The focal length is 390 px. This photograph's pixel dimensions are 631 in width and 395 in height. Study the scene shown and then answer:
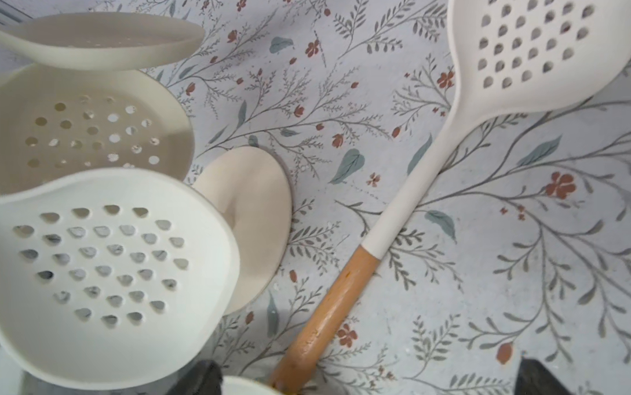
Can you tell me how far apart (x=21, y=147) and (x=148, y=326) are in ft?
0.374

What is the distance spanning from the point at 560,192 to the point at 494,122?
6.0cm

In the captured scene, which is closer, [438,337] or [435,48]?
[438,337]

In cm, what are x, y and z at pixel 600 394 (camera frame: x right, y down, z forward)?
(14.3, 9.1, 18.4)

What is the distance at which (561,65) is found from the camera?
222 mm

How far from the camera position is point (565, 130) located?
21.8 cm

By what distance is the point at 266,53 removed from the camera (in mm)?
404

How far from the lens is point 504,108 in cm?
23.9

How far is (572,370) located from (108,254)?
0.249m

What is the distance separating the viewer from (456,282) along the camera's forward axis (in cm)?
23.8

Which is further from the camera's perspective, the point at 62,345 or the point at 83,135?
the point at 83,135

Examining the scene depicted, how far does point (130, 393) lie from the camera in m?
0.392

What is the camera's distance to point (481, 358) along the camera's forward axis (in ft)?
0.723

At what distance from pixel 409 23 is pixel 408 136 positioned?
0.095 metres

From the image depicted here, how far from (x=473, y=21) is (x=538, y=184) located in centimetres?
10.5

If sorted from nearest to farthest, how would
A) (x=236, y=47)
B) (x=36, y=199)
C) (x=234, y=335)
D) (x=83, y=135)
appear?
(x=36, y=199), (x=83, y=135), (x=234, y=335), (x=236, y=47)

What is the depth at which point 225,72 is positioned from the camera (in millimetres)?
437

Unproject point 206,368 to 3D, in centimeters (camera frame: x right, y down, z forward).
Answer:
(-2.4, 3.6, 9.6)

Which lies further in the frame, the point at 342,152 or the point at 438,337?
the point at 342,152

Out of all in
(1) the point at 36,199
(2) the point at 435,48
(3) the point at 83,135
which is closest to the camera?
(1) the point at 36,199

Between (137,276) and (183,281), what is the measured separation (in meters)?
0.023

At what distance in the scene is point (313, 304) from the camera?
29.7 centimetres

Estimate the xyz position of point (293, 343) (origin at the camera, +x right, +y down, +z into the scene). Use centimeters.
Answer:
(-1.3, 9.4, 28.6)
